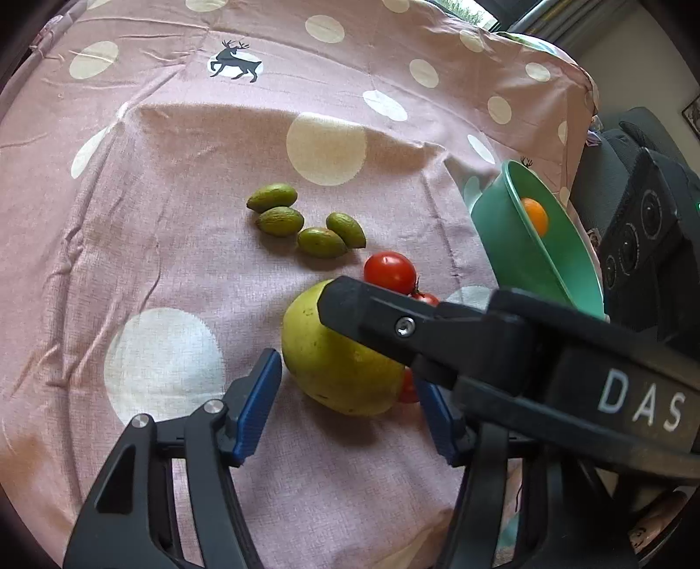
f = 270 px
Checking: how far is the surface at (299, 265) from the surface at (395, 117), in centimetres? A rough figure will do. Just the number.
26
Checking: how far is the surface at (247, 109) from the surface at (256, 161), in centimetres? A rough figure will do. Just the number.
4
Checking: how far is the surface at (301, 495) from the surface at (274, 168), in centimetres? A rough figure will do. Just the number.
20
Which is more close to camera, the surface at (395, 117) or the surface at (403, 332)?
surface at (403, 332)
From the camera, how far is the surface at (299, 265), in centimetres? A rough figure will do. Just the number.
16
